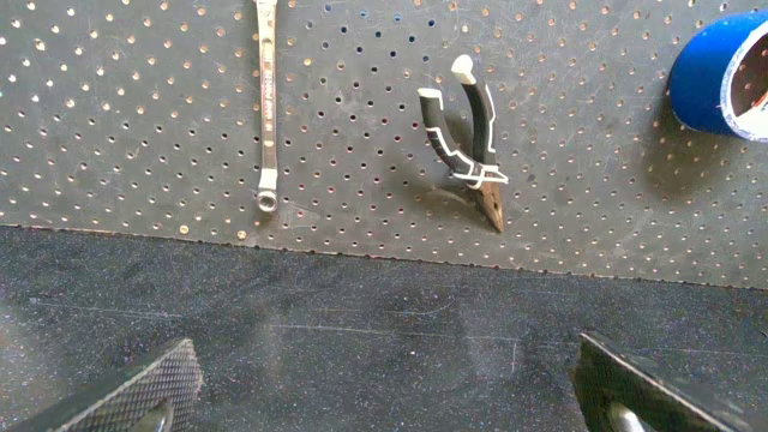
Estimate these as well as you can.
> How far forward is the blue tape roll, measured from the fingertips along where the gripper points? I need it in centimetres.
25.3
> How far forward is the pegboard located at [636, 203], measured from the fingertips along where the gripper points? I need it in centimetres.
27.4
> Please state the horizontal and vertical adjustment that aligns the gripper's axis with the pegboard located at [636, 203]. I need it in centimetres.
22.7 to the right, 7.6 down
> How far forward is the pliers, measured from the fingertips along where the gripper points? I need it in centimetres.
22.5
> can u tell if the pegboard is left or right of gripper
right
